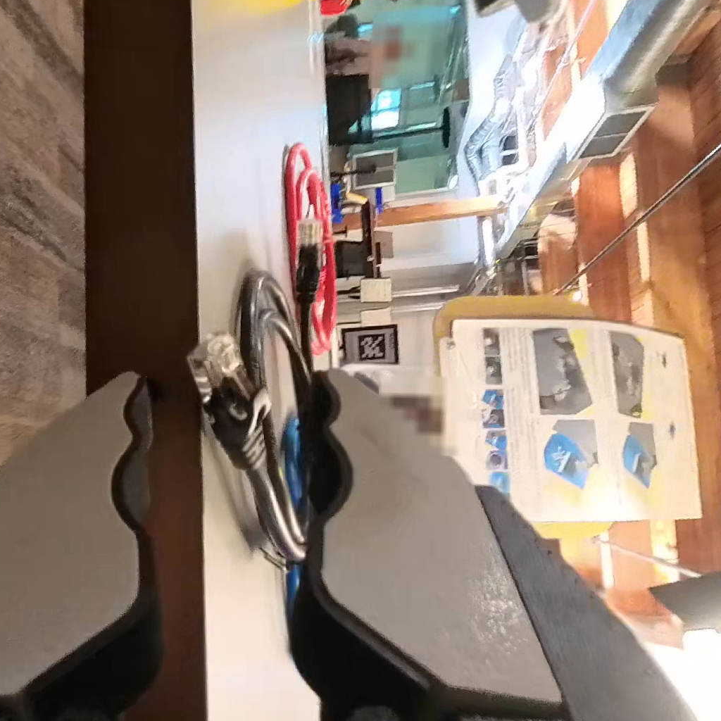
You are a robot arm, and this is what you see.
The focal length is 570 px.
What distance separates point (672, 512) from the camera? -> The depth of point (672, 512) is 92.5 centimeters.
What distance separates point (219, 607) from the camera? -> The depth of point (219, 607) is 14.1 centimeters.
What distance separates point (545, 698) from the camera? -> The depth of point (545, 698) is 6.5 centimeters.
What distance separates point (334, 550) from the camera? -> The depth of point (334, 550) is 7.9 centimeters.
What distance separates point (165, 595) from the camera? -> The depth of point (165, 595) is 12.7 centimeters.
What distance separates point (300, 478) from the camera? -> The depth of point (300, 478) is 26.3 centimeters.
